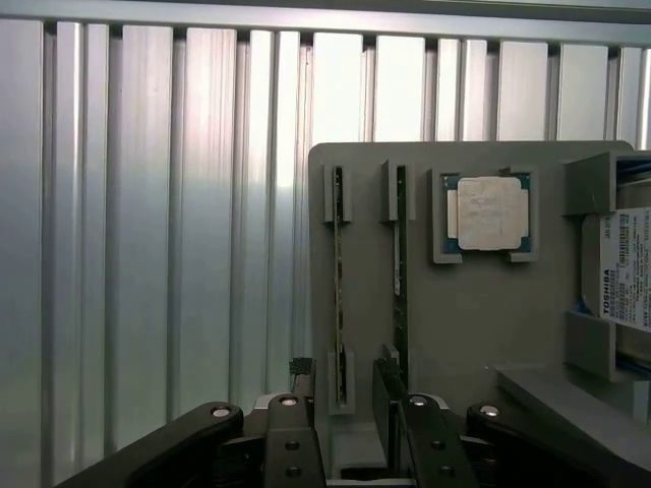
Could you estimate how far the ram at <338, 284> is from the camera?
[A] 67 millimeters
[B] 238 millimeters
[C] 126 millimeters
[B] 238 millimeters
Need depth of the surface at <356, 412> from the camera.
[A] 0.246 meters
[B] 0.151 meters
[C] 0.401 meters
[A] 0.246 meters
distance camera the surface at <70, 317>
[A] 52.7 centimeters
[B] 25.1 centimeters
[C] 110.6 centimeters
[B] 25.1 centimeters
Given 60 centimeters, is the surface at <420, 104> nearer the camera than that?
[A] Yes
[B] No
[A] Yes
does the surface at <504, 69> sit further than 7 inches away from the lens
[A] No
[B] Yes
[B] Yes
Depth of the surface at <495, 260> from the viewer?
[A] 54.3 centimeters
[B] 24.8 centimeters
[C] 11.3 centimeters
[B] 24.8 centimeters
